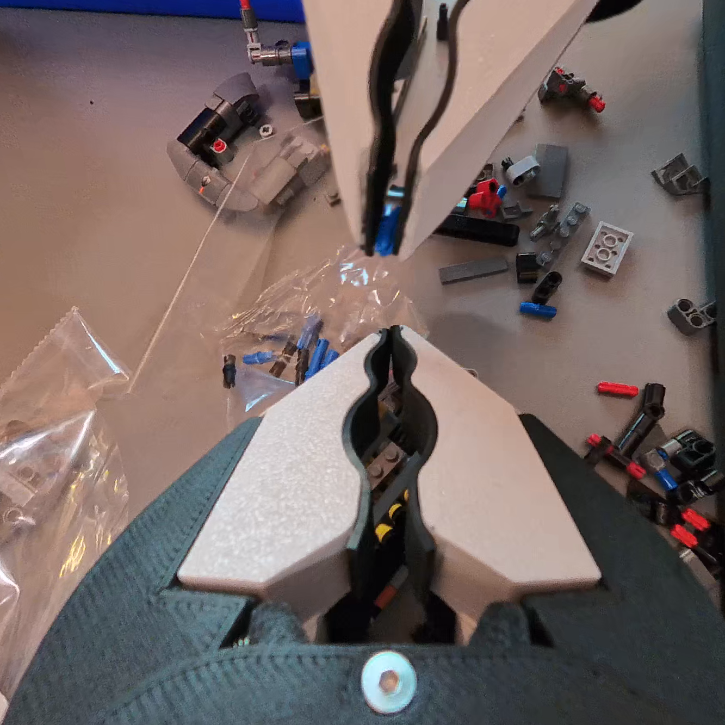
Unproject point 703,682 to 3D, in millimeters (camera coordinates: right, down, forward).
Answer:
(41, 39, 48)

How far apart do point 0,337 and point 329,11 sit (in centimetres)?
23.4

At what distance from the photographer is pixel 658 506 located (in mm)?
158

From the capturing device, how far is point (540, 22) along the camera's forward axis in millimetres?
84

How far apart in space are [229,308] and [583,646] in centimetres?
20.4

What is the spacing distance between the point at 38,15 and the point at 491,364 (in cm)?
38.2

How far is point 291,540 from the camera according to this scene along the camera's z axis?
0.069m

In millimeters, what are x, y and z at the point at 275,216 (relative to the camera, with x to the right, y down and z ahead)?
(-45, -76, 238)

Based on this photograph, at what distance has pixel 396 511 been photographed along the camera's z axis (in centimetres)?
15.1

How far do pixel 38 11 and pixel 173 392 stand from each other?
0.303 metres

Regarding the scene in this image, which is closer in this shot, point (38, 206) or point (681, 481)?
point (681, 481)

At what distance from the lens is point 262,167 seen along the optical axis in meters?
0.248

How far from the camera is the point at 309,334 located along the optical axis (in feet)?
0.688

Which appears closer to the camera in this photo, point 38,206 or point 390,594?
point 390,594

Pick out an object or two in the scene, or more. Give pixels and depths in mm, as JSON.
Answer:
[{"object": "parts-strewn table", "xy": [40, 138], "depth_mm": 280}]

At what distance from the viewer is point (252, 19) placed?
239 millimetres

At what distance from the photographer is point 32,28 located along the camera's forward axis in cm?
31.6
